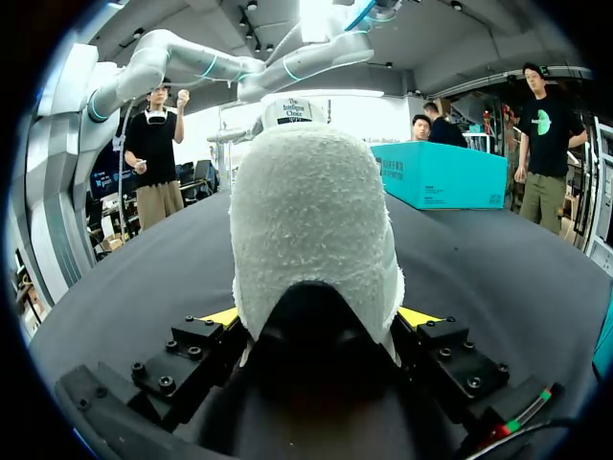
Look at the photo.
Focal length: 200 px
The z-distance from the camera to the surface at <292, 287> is six centimetres.
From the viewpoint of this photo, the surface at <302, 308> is six centimetres away.
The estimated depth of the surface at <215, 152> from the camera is one hundred seventy-eight centimetres.
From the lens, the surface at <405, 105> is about three hundred seventy-two centimetres away.
